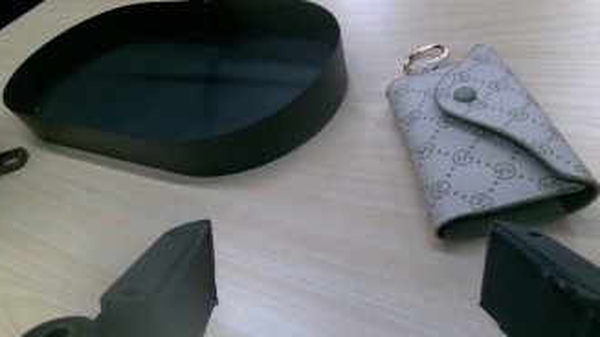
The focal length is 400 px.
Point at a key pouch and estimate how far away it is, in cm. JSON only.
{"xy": [501, 169], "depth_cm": 16.7}
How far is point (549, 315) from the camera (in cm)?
7.4
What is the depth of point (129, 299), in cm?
6.6
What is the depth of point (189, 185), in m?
0.238
